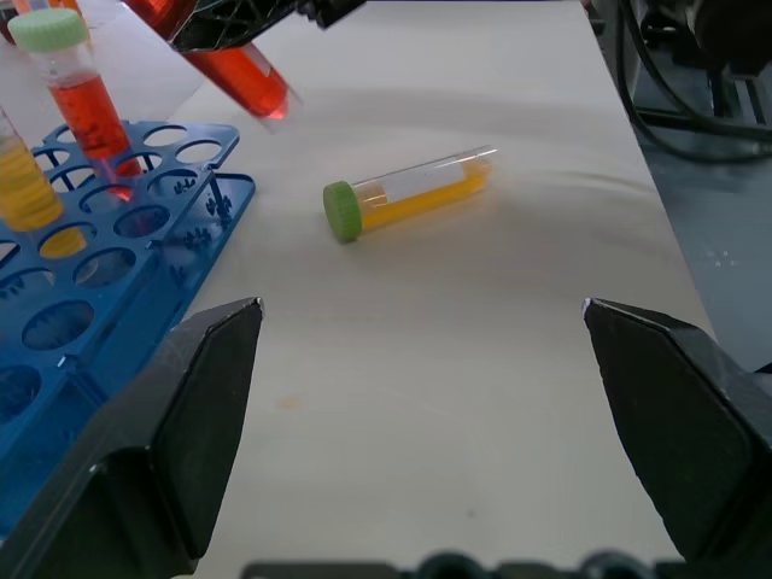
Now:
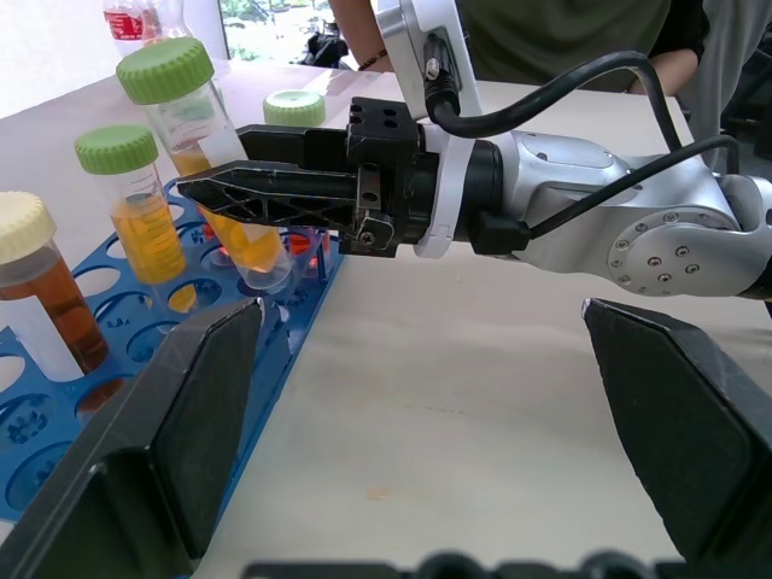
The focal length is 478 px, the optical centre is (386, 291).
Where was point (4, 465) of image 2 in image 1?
out of view
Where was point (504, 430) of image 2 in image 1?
[424, 344]
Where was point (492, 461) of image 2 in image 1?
[413, 375]
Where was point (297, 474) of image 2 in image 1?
hidden
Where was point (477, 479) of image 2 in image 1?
[398, 394]
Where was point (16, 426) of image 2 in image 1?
out of view
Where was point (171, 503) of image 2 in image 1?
on the gripper
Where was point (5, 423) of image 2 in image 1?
out of view
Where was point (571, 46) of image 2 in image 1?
out of view
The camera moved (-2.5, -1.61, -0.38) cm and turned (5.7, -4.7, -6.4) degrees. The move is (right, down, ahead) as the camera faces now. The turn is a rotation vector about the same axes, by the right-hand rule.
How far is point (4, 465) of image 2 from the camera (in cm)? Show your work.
Match in image 1: out of view, so can't triangulate
Depth ≈ 18.1 cm
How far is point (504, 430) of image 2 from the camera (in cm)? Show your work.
Match in image 1: (424, 344)
Lens distortion: small
With the camera's turn undone = (424, 344) rotated by (-5.7, 4.7, 6.4) degrees = (456, 400)
Shift in x = 456 - 504 = -48 px
Pixels from centre = 456 - 386 = 70 px
Depth = (focal length · move right - pixels from centre · move ahead) / shift = (478 · (-2.5) - 70 · (-0.38)) / (-48) = (-1195 - (-26.6)) / (-48) = -1168.4 / (-48) = 24.3 cm
